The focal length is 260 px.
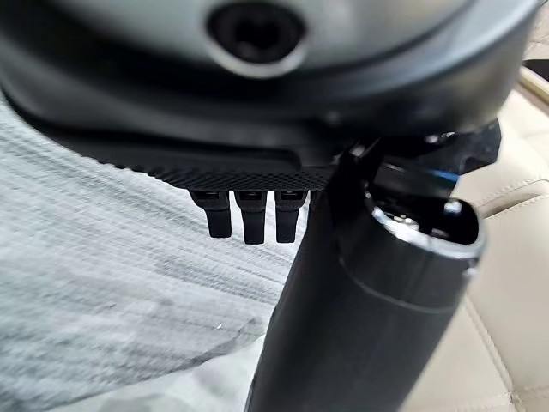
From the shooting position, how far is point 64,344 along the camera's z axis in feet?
0.62

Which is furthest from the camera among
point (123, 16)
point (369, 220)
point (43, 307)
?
point (43, 307)

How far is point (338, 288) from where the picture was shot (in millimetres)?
74

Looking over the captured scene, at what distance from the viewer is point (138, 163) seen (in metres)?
0.07

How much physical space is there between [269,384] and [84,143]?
8.6 centimetres

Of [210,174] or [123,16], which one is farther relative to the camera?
[210,174]

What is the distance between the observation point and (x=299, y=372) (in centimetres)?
7.7

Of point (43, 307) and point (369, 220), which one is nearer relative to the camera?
point (369, 220)

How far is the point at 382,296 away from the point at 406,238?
19 mm

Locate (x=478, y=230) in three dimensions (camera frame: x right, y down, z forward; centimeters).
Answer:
(4.9, 0.4, 6.6)

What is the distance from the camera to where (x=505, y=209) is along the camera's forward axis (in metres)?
0.36

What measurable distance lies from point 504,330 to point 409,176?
1.198 ft

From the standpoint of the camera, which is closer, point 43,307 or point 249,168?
point 249,168

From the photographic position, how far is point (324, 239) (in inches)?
3.03

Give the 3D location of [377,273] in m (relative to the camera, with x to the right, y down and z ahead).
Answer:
(0.024, 0.015, 0.068)

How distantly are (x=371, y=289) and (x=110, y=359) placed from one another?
231 millimetres

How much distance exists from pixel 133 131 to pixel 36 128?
0.074ft

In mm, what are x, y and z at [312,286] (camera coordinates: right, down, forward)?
(8, 22, 80)

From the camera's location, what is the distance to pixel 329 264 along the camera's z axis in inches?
2.98

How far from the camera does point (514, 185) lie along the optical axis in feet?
1.20

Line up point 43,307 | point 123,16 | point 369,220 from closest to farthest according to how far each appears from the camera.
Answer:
point 123,16 → point 369,220 → point 43,307

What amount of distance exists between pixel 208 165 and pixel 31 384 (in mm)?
221

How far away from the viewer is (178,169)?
0.07m
